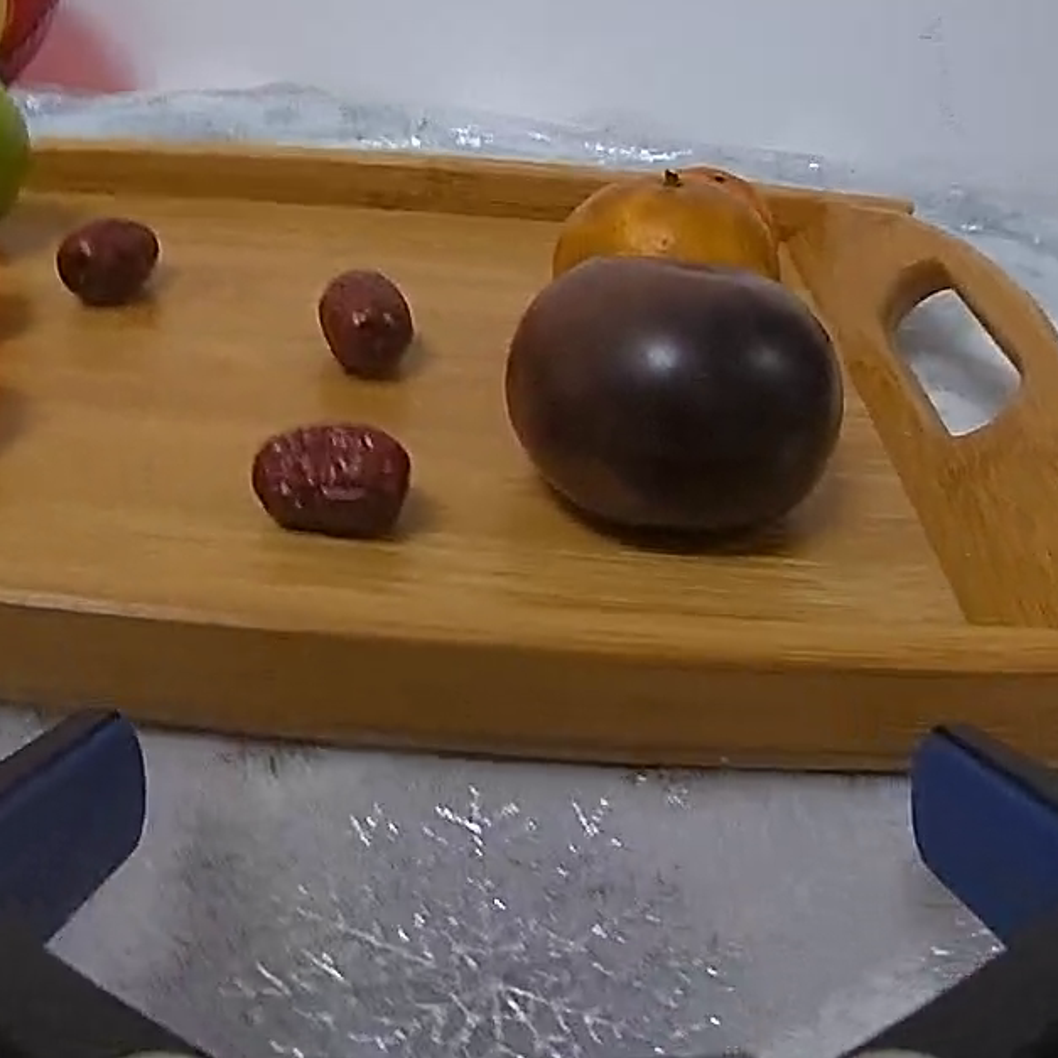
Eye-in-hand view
teleop here, will the dark brown round fruit at <674, 400> fit between the pads at 5 cm open? Answer in JSON. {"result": false}
How do the rectangular bamboo tray at <738, 658> and the round dark purple fruit at <110, 262> compare, which is closer to the camera? Answer in JSON. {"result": "rectangular bamboo tray"}
Checking: how far is the rectangular bamboo tray at <738, 658> from the round dark purple fruit at <110, 262>, in cm? Round it. Answer in JSON. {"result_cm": 21}
Where along the depth axis is the dark brown round fruit at <674, 400>, counting from the camera, in cm? Round it. Answer in JSON. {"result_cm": 22}
